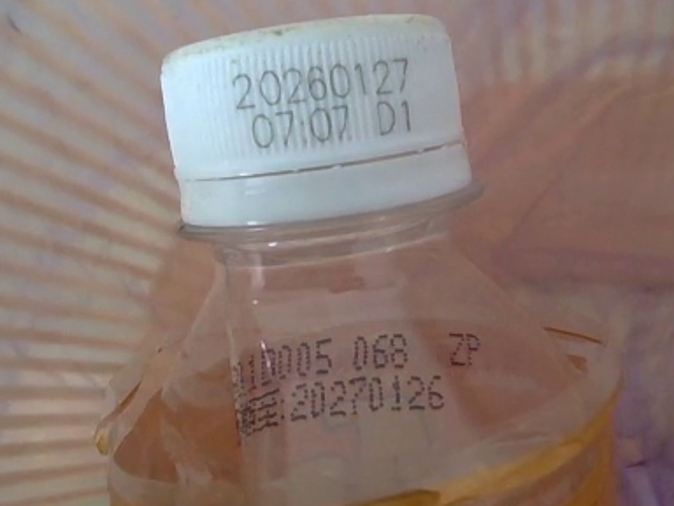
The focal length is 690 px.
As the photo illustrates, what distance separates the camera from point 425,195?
0.08 metres

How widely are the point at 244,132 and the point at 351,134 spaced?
0.01 meters

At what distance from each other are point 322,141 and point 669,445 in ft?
0.89

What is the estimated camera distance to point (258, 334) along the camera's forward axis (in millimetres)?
77

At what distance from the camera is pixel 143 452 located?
7.2 centimetres

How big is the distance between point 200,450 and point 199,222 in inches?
0.95

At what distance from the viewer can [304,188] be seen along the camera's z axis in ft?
0.24

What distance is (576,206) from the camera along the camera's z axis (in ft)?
0.72

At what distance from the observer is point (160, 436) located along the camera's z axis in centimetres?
7.3

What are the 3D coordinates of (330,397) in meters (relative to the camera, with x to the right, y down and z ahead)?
(-0.001, 0.015, 0.070)

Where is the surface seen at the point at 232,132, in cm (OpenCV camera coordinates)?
(-1.0, -1.2, 7.2)

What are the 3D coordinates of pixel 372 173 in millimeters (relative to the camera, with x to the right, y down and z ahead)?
(4, -8, 73)

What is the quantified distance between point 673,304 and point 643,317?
0.044 ft

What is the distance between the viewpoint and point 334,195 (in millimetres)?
72

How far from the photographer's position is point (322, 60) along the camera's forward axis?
0.229ft

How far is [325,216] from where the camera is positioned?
7.3cm
